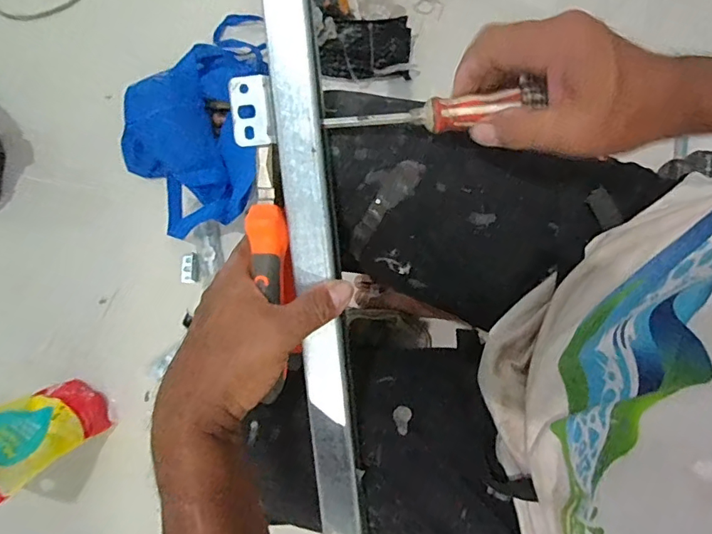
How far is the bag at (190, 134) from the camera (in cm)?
82.0
